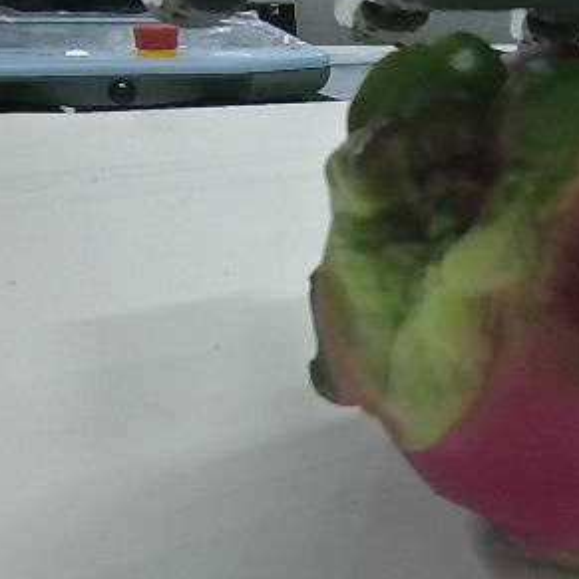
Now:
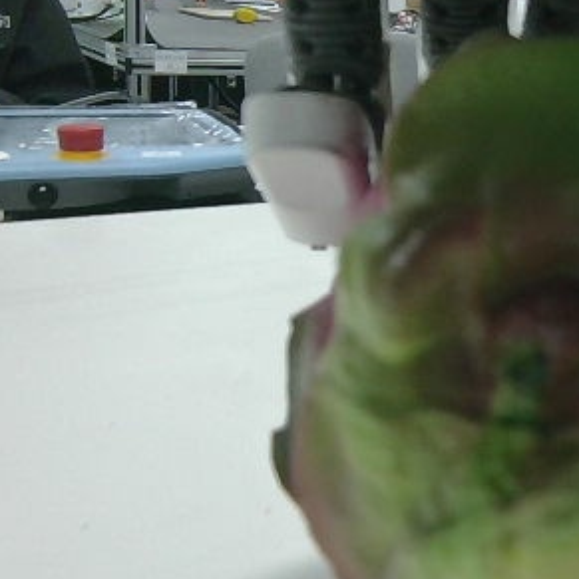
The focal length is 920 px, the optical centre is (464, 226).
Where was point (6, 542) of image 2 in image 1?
[148, 357]
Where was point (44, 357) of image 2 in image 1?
[152, 219]
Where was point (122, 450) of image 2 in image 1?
[237, 292]
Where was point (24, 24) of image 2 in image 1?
out of view
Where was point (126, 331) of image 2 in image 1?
[223, 201]
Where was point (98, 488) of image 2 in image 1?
[222, 320]
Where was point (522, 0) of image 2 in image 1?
out of view
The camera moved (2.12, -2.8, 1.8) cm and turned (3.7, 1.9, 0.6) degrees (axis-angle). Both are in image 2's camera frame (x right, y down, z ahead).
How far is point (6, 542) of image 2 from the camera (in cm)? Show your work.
In image 1: (148, 357)
Lens distortion: small
Corrected for the turn = (148, 357) rotated by (-3.7, -1.9, -0.6) degrees = (111, 424)
Parallax in y = 424 − 542 = -118 px
Pixels from centre = 424 − 226 = 198 px
Depth = (focal length × move down − pixels from centre × move ahead) / parallax = (920 × (-2.8) − 198 × 1.8) / (-118) = (-2576 − 356.4) / (-118) = -2932.4 / (-118) = 24.9 cm
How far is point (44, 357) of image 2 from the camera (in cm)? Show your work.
In image 1: (152, 219)
Lens distortion: small
Corrected for the turn = (152, 219) rotated by (-3.7, -1.9, -0.6) degrees = (117, 282)
Parallax in y = 282 − 357 = -75 px
Pixels from centre = 282 − 226 = 56 px
Depth = (focal length × move down − pixels from centre × move ahead) / parallax = (920 × (-2.8) − 56 × 1.8) / (-75) = (-2576 − 100.8) / (-75) = -2676.8 / (-75) = 35.7 cm
